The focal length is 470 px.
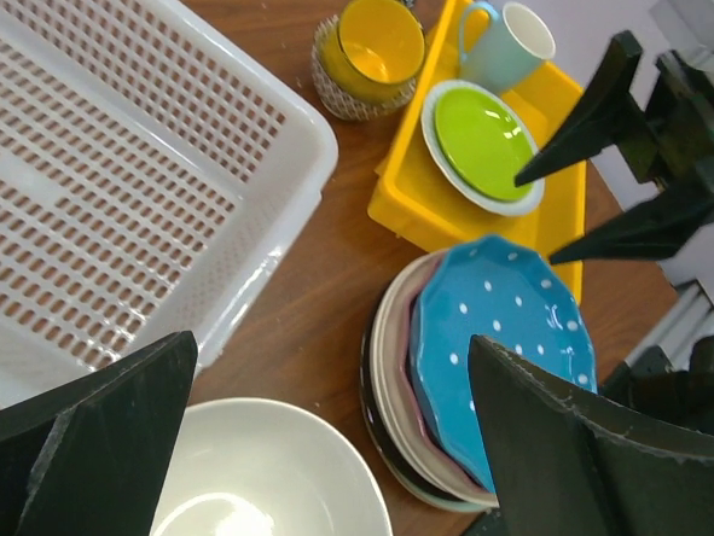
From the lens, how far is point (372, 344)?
349 millimetres

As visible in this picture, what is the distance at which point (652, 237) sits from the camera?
0.300 m

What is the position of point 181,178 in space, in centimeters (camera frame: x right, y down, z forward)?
(-14.8, -7.6, 39.5)

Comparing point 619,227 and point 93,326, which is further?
point 93,326

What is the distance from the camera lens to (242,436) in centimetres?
28.6

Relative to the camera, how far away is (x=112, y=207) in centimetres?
35.6

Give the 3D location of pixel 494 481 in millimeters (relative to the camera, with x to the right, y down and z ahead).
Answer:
(35, 55, 121)

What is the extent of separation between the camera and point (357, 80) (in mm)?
426

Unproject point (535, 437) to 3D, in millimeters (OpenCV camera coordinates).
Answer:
(36, 34, 94)

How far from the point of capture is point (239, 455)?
0.959ft

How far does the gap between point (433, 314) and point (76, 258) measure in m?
0.257

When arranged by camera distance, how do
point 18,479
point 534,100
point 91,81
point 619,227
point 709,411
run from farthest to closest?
point 534,100 → point 709,411 → point 91,81 → point 619,227 → point 18,479

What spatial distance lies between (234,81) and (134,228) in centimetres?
13.5

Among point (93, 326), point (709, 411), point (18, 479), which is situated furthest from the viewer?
point (709, 411)

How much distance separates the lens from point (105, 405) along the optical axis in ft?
0.305

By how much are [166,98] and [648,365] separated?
0.617m

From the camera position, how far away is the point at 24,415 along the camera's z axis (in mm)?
81

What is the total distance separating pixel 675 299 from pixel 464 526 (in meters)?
0.511

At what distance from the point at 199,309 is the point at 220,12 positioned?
355 millimetres

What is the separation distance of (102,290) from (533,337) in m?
0.337

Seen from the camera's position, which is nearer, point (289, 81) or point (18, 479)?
point (18, 479)

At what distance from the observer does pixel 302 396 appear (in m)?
0.376

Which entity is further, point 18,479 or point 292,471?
point 292,471
